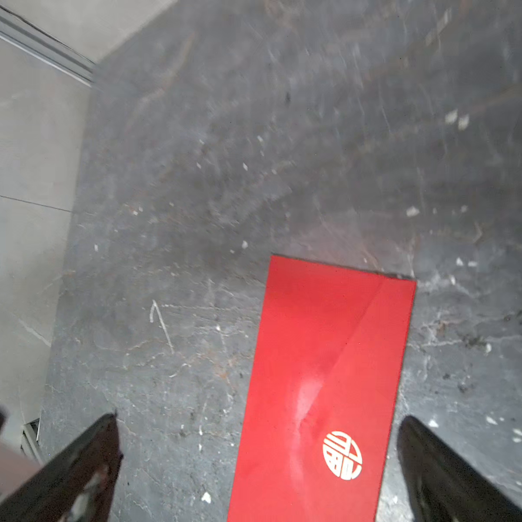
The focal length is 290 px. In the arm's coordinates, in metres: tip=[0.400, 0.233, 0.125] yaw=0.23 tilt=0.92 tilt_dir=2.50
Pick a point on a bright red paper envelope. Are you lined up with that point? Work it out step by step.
Bright red paper envelope: pixel (336, 314)
Where the gripper would land if lowered straight down: (374, 375)
Gap right in the picture ≈ -0.023 m
Gap up in the picture ≈ 0.035 m
Picture right, in the arm's axes = (cos(yaw), sin(yaw)) = (cos(0.23), sin(0.23)) = (0.974, 0.228)
Picture up, in the arm's axes = (-sin(yaw), cos(yaw)) = (-0.228, 0.974)
Move = gap right × picture right + gap up × picture up = -0.023 × (0.974, 0.228) + 0.035 × (-0.228, 0.974) = (-0.030, 0.029) m
Goal = tip + move = (0.400, 0.233) + (-0.030, 0.029) = (0.370, 0.262) m
Length of the move = √((-0.030)² + 0.029²) = 0.042 m
Lined up (within 0.02 m)? 0.042 ≥ 0.02, so no
